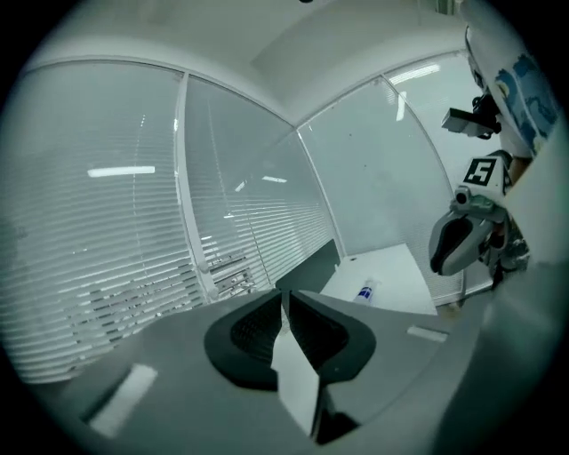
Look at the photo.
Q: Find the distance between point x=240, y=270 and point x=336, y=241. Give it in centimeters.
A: 101.0 centimeters.
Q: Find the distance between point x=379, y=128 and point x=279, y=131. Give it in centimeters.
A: 91.8 centimeters.
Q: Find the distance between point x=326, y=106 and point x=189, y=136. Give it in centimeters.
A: 139.6 centimeters.
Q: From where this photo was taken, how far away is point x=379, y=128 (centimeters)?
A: 90.0 centimeters.
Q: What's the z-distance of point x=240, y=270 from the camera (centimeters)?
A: 49.9 centimeters.
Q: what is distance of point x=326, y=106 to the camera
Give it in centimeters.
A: 112.1 centimeters.
